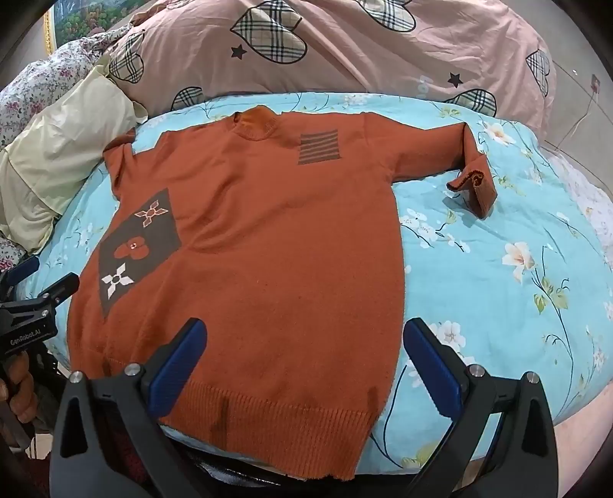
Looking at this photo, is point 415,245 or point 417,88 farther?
point 417,88

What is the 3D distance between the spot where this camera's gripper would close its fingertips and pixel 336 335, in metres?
0.068

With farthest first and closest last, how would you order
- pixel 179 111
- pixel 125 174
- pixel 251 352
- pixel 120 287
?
pixel 179 111, pixel 125 174, pixel 120 287, pixel 251 352

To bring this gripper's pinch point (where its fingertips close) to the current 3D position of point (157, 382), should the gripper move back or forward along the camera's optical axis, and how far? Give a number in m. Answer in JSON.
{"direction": "back", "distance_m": 0.070}

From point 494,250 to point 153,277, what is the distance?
1.362ft

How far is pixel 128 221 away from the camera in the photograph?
12.33 inches

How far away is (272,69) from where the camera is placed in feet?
1.490

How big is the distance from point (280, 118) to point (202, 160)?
172mm

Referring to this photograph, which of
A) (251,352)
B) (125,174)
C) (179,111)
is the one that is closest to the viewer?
(251,352)

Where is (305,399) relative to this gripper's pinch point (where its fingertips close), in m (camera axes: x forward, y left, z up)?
(0.024, 0.000, -0.074)

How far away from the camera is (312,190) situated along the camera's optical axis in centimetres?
31.2

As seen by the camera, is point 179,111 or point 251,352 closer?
point 251,352

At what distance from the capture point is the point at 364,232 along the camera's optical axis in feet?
0.826

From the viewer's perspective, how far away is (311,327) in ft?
0.633

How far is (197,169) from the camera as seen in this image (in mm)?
373

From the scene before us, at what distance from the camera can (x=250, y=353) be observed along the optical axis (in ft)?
0.604

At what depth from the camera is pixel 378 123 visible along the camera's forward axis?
0.376 meters

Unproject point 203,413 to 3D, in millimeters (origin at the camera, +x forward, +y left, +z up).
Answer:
(148, 83, -132)

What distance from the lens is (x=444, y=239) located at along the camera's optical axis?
0.236 m

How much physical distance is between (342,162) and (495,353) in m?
0.320

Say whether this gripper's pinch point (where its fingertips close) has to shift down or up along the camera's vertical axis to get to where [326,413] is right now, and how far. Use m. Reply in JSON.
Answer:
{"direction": "down", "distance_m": 0.082}

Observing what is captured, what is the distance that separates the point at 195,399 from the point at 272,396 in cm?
6.9

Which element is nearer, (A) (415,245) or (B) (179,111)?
(A) (415,245)

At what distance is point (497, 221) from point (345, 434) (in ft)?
1.044

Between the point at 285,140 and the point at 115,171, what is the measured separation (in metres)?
0.421

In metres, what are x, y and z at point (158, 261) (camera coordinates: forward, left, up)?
(0.264, 0.190, -0.011)

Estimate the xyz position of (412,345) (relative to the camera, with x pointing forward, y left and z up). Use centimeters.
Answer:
(9.6, -5.1, -4.3)
